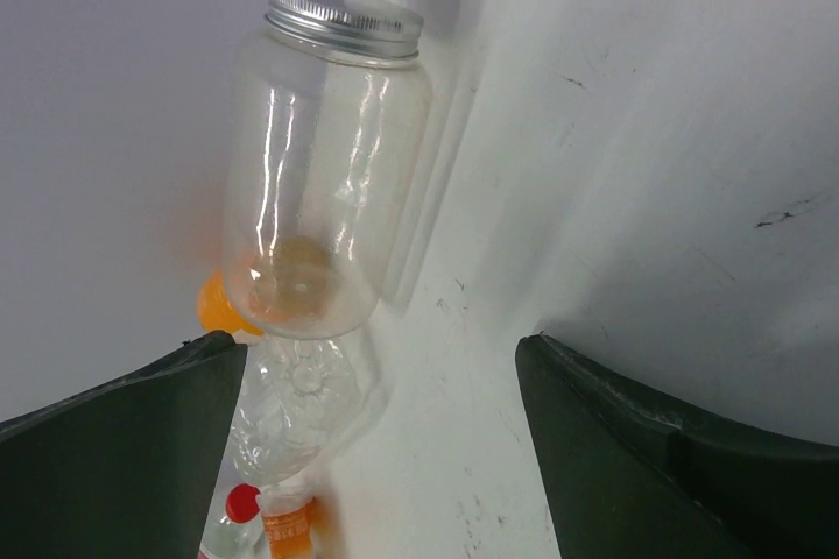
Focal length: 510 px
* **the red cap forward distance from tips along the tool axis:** 6 cm
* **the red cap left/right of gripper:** left
